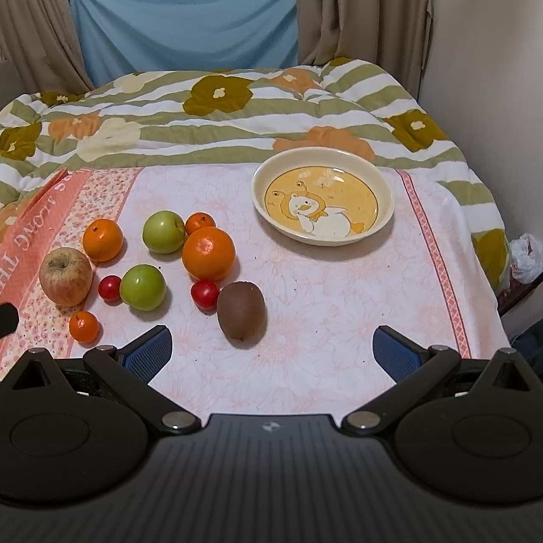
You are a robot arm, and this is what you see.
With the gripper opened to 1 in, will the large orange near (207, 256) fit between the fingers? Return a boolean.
false
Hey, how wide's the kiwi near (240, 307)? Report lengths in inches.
2.0
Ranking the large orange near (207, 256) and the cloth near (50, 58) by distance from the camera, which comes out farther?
cloth
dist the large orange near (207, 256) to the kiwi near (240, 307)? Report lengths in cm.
7.0
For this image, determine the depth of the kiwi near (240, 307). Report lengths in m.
0.309
